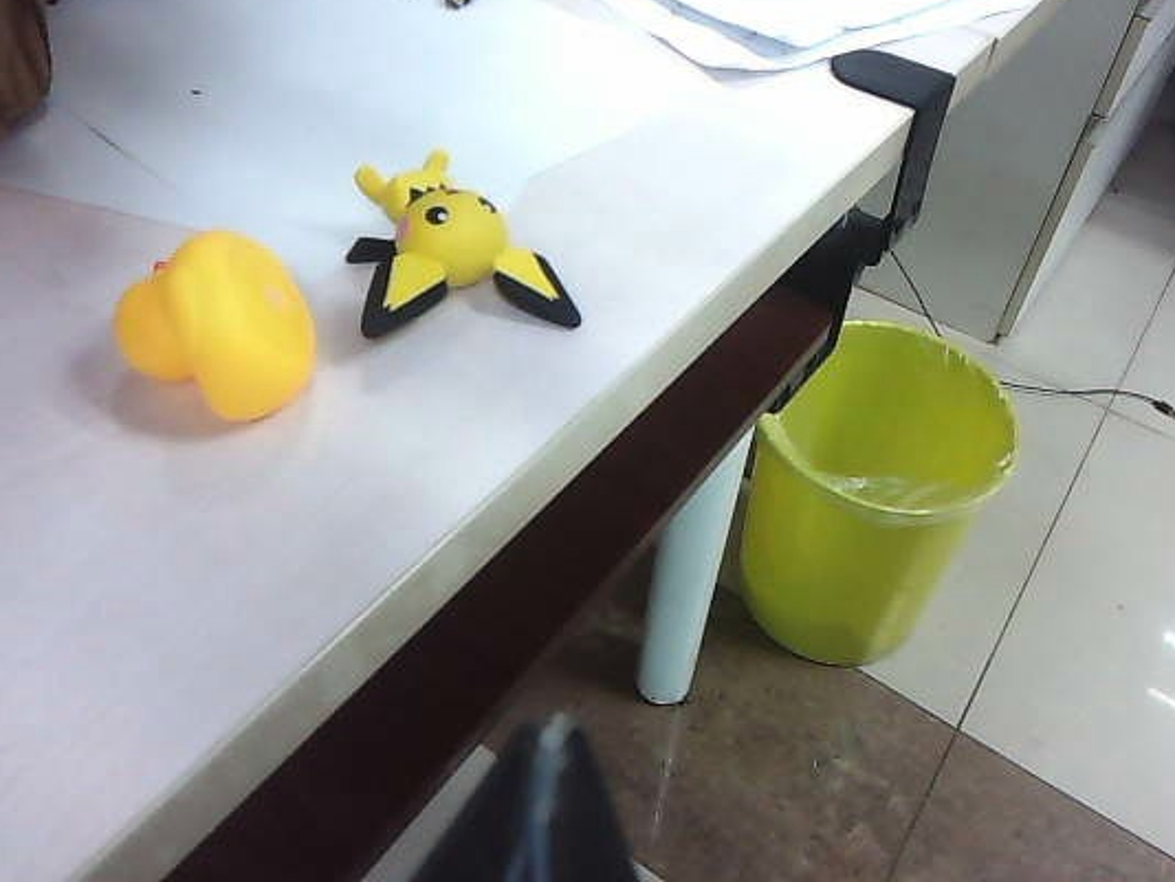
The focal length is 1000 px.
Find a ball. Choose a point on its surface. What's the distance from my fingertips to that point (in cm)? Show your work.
Where the fingertips would meet: at (554, 756), depth ~ 9.5 cm
Ball: at (214, 322), depth ~ 23.8 cm
Ahead = object depth - fingertip depth = 23.8 - 9.5 = 14.3 cm
Right of the fingertips ~ -9.5 cm
Down from the fingertips ~ -4.6 cm
Straight-line distance = sqrt(ahead**2 + right**2 + down**2) = sqrt(14.3**2 + (-9.5)**2 + (-4.6)**2) = 17.8 cm
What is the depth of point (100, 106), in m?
0.37
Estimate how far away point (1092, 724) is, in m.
1.06
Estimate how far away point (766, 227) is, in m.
0.35
